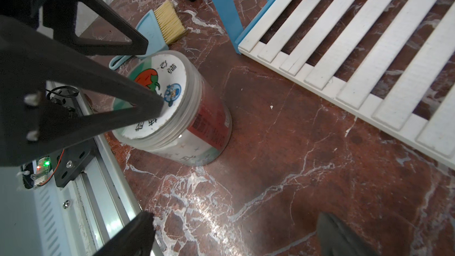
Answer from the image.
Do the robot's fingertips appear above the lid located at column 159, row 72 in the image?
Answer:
no
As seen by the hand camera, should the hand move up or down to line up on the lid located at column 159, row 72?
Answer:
up
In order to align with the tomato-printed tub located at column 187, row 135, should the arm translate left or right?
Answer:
left
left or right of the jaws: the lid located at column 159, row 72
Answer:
left
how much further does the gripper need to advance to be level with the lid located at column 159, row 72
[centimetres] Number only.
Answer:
9.3
